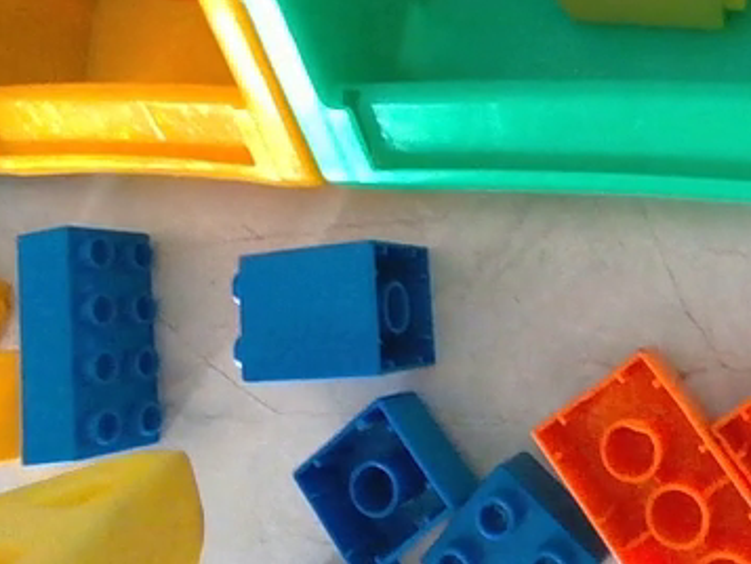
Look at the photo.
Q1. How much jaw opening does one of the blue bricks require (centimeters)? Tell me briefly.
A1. Around 3.1 cm, I'd say.

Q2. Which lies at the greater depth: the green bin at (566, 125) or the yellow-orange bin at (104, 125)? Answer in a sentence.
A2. The yellow-orange bin sits farther back.

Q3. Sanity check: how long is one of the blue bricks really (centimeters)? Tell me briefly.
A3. Around 4.9 cm, longest side.

